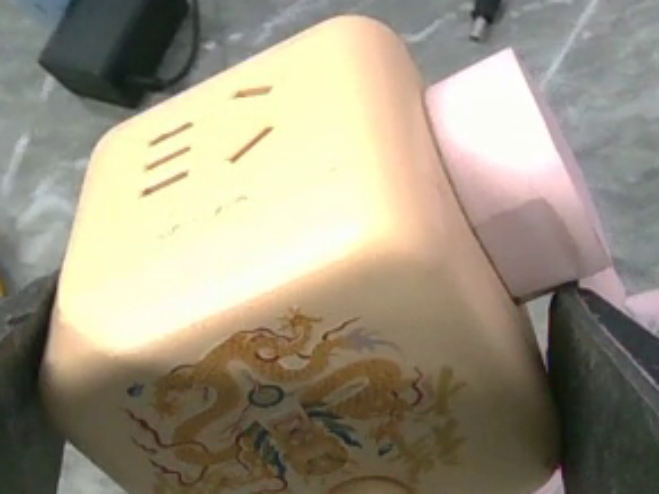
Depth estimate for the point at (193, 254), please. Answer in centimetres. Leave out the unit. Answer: 11.9
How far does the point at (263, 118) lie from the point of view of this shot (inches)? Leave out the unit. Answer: 5.4
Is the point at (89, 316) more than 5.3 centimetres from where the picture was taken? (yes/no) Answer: yes
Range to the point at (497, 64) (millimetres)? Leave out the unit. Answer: 139
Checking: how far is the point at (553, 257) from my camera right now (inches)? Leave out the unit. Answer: 5.2
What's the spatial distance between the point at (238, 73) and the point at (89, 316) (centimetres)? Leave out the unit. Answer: 4.8
